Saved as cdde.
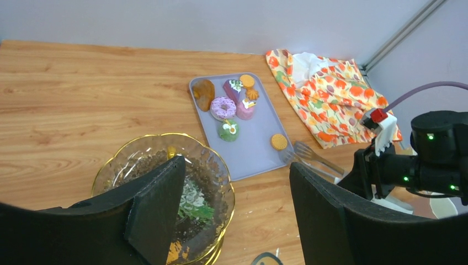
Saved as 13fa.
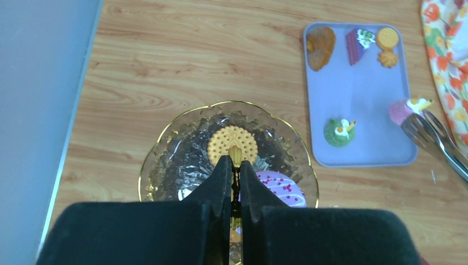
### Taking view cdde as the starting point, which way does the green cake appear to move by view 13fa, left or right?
right

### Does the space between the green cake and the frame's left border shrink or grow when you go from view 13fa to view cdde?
shrink

